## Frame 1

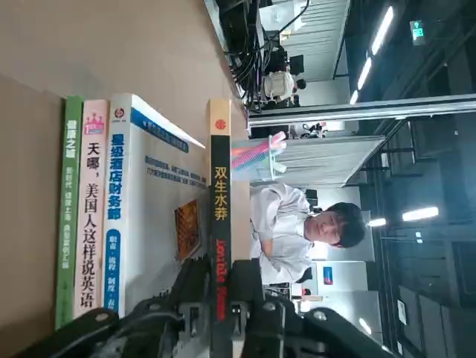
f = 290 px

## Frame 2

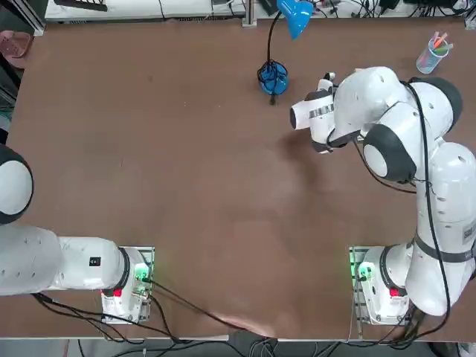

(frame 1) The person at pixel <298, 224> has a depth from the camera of 1.33 m.
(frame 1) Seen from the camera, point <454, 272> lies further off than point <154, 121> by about 4.01 m.
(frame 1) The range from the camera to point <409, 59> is 4.46 m.
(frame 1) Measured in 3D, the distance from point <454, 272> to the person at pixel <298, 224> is 4.22 m.
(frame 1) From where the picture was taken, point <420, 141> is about 4.69 m away.
